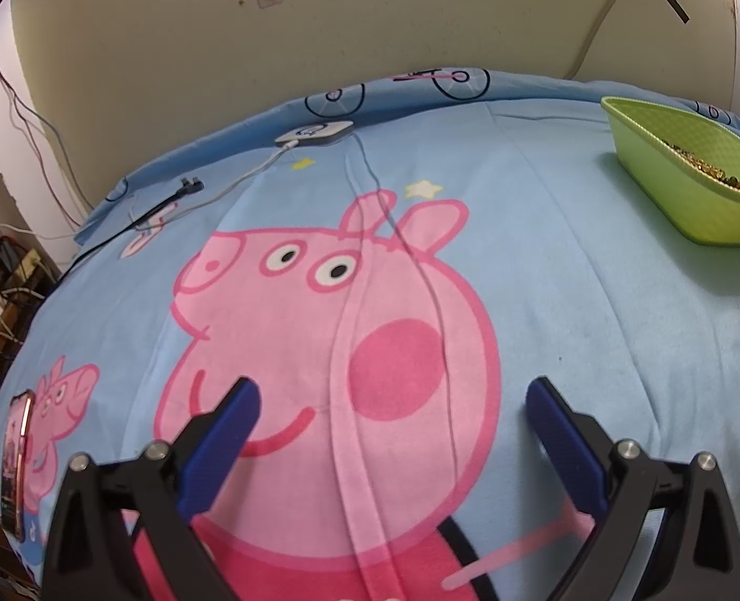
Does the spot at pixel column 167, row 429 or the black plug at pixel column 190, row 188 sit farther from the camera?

the black plug at pixel column 190, row 188

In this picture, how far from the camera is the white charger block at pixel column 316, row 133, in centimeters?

34.1 cm

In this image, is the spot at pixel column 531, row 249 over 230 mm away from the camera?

no

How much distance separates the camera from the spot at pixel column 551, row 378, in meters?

0.112 m

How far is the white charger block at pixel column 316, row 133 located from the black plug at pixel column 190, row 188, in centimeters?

17.8 cm

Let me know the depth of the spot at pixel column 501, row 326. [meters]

0.134 m

